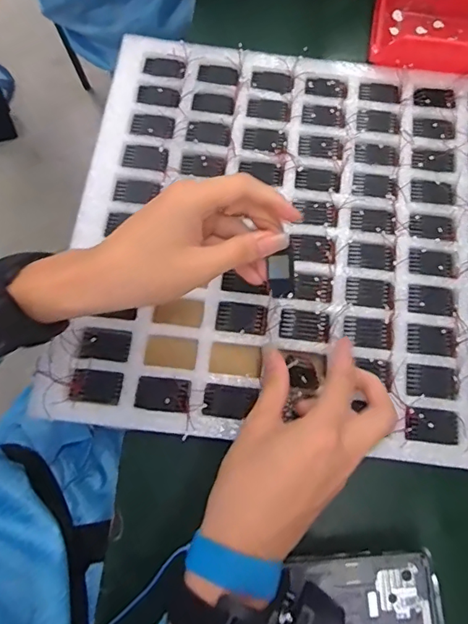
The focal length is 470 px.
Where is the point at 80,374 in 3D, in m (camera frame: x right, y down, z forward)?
(-0.121, 0.046, 0.407)

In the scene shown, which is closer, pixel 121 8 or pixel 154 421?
pixel 154 421

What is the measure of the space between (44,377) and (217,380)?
0.445 ft

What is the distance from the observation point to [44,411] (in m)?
0.396

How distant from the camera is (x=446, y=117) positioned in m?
0.417

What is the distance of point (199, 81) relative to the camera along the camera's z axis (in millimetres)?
441

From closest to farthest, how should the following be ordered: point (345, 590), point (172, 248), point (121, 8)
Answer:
point (172, 248) → point (345, 590) → point (121, 8)

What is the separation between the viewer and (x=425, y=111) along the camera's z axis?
42.0cm

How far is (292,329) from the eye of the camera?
1.347ft

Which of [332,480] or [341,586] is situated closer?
[332,480]

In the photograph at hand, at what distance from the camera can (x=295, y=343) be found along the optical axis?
16.06 inches

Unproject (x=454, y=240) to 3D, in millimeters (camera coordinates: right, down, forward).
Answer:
(201, -66, 403)

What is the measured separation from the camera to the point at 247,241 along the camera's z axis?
1.056 ft

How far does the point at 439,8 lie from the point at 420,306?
1.090 feet

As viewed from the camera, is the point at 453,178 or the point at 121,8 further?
the point at 121,8

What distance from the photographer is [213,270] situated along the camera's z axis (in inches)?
12.60

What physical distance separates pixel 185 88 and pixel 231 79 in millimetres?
48

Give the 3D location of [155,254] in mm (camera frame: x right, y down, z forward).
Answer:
(-49, -40, 307)

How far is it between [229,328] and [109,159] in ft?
0.631

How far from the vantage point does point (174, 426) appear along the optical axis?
407 millimetres

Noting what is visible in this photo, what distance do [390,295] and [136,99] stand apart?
0.998 ft

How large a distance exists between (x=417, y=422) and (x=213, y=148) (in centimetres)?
29.9

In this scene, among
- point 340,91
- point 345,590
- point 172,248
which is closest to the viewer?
point 172,248
